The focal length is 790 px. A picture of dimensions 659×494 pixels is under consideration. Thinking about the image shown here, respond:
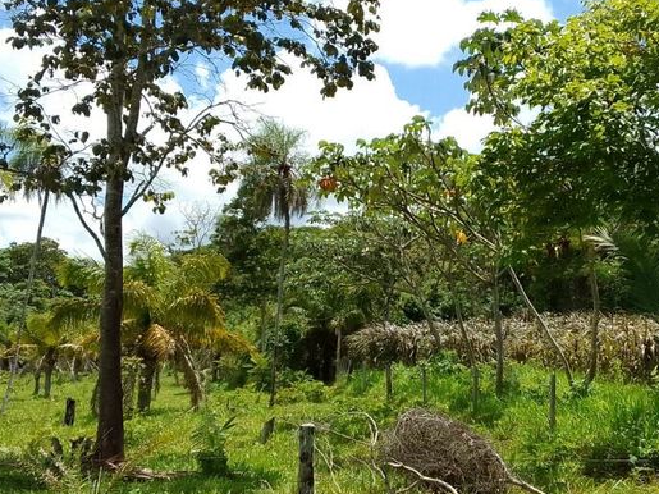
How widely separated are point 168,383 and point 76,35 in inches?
1132

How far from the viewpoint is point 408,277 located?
19.3 meters

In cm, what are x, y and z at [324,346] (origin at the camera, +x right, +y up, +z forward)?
(-16, -376, 3030)

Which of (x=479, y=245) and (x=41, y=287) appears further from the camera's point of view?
(x=41, y=287)

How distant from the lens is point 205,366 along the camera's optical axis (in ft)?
97.0

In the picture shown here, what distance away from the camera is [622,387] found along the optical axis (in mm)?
12785

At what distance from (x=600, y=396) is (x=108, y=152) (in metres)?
7.78

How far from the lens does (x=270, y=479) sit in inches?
368

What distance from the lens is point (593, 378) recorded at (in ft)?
44.8

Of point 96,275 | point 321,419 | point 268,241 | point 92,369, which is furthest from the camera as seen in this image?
point 92,369

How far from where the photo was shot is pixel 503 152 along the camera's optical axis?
23.4 feet

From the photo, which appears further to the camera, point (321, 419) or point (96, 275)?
point (96, 275)

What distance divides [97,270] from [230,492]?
970 cm

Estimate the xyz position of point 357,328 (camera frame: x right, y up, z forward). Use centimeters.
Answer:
(111, -311, 3039)

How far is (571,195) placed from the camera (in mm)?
6485

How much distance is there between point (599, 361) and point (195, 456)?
8.80 meters

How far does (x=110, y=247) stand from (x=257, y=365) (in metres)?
14.3

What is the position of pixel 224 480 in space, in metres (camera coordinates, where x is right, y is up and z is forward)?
(-1.19, -2.71, 9.39)

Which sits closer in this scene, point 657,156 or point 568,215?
point 657,156

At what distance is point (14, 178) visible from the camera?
611 inches

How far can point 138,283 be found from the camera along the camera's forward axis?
57.8ft

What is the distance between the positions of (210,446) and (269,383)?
14533 millimetres

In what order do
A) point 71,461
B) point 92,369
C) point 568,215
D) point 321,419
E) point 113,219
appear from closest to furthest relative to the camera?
point 568,215, point 71,461, point 113,219, point 321,419, point 92,369
